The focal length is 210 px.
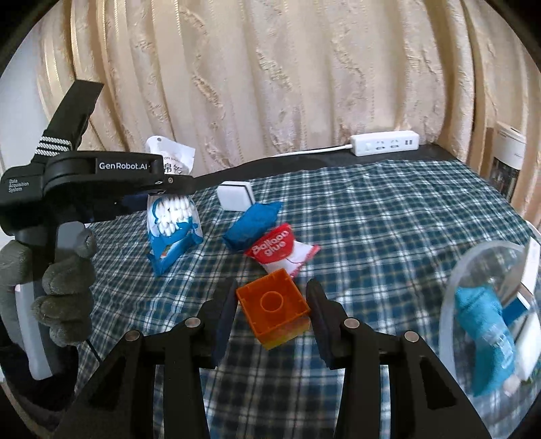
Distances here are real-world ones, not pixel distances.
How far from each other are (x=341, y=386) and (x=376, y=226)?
0.653 ft

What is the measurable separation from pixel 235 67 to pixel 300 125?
0.204 metres

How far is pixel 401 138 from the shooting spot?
1.294 feet

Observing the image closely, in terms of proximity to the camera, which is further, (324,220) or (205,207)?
(205,207)

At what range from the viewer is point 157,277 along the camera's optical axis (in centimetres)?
27.5

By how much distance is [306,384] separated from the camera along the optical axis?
0.134 m

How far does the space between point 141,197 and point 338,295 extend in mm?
220

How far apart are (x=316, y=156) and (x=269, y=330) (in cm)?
43.8

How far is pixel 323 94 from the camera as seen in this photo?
380mm

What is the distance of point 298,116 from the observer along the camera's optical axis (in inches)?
16.63

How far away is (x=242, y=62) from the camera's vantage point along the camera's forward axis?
33.0cm

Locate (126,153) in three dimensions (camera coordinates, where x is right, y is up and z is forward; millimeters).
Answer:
(-89, 47, 101)

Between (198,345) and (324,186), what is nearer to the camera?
(198,345)

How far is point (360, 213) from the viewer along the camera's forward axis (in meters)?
0.279

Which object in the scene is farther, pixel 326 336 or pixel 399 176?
pixel 399 176

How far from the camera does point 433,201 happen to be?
0.839ft

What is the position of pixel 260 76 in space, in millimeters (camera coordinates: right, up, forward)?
(-22, 318, 351)

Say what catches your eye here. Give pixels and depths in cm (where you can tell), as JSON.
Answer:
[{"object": "plaid counter", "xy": [389, 216], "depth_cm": 25.9}, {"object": "blue pouch", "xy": [252, 225], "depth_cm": 28.4}, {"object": "blue tube", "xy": [487, 334]}, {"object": "red balloon glue packet", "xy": [281, 250], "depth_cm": 23.4}, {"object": "clear tub", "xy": [450, 304]}, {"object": "orange block", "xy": [273, 310], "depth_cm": 10.7}]
